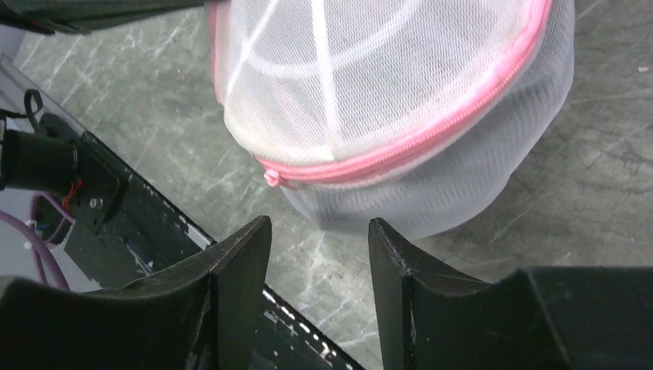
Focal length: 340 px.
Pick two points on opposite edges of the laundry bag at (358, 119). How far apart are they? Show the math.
True size ≈ 13.4 cm
Edges: (224, 119), (552, 119)
Size in the image = 552 - 224 = 328 px
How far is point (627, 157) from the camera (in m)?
0.19
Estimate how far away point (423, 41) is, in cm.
10.7
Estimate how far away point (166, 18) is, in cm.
37.4
